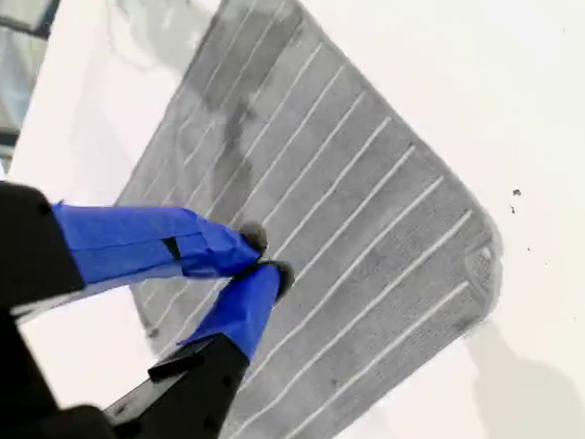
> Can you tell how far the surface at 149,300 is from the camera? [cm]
42.0
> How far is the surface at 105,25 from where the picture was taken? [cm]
52.0
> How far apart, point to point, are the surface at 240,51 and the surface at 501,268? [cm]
25.3
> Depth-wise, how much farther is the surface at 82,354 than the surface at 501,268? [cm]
26.1
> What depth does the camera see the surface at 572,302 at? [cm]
21.0
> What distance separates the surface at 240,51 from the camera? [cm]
36.9
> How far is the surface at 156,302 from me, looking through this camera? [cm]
41.3
